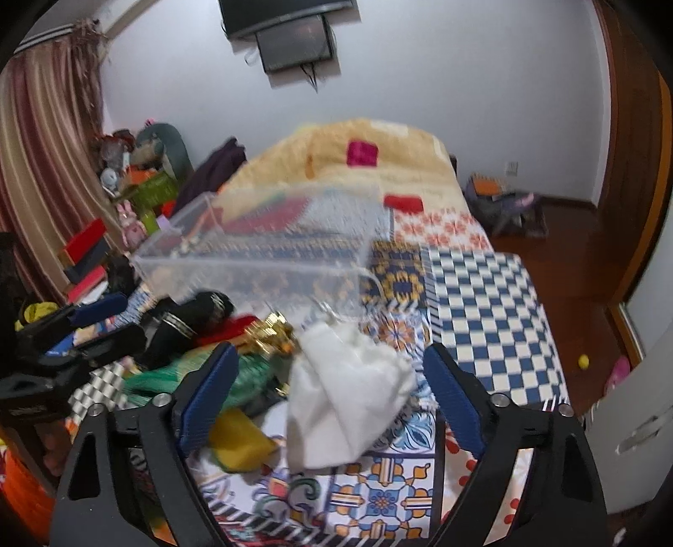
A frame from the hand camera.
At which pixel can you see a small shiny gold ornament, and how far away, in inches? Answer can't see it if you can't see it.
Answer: (x=268, y=332), 7 inches
